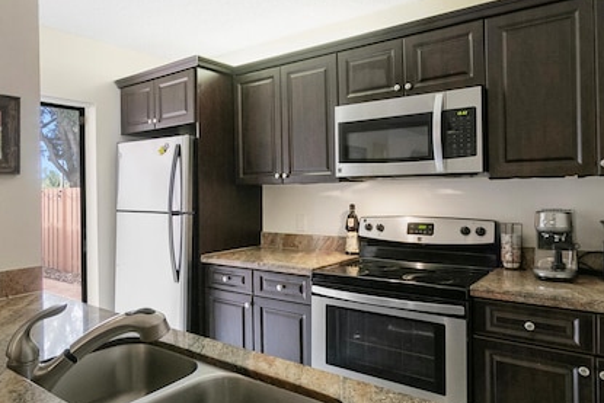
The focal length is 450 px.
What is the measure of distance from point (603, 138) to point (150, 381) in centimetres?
207

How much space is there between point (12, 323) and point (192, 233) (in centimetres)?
151

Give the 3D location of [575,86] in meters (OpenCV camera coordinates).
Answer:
(1.22, -0.52, 2.12)

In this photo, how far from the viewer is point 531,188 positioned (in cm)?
254

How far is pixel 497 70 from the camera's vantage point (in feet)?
7.45

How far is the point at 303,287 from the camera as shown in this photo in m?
2.61

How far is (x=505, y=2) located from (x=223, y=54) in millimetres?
2257

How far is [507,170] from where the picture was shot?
229 cm

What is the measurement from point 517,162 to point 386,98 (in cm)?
75

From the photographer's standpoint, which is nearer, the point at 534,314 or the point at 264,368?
the point at 264,368

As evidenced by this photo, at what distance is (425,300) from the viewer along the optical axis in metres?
2.20

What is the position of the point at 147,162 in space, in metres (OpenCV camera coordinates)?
(-1.08, -0.27, 3.01)

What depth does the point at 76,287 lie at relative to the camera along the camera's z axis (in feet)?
10.9

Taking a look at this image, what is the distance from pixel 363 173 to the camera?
264cm

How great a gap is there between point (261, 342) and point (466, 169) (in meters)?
1.55

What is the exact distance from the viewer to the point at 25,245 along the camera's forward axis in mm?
1813

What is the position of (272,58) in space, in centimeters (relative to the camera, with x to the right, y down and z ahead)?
(-20, -96, 294)

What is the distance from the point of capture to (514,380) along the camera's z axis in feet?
6.71

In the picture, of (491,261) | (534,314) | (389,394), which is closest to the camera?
(389,394)

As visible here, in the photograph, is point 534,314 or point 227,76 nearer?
point 534,314

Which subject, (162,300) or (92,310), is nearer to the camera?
(92,310)

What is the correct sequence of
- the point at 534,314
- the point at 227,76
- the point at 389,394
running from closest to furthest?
the point at 389,394
the point at 534,314
the point at 227,76

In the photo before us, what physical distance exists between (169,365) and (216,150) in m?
1.94
